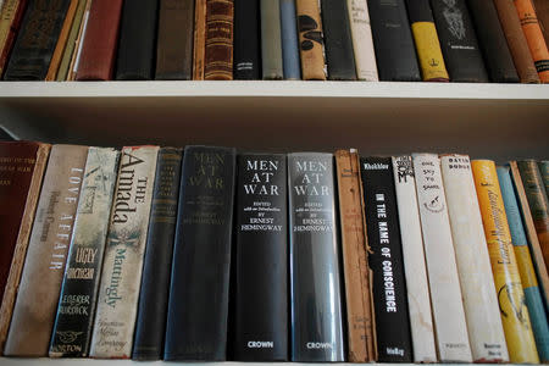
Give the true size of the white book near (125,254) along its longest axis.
~8.5 in
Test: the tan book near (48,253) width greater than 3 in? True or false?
false
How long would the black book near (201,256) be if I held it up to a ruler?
~8.4 in
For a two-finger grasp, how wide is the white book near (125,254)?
~1.5 in
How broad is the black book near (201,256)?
~2.1 in
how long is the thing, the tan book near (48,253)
~8.5 in
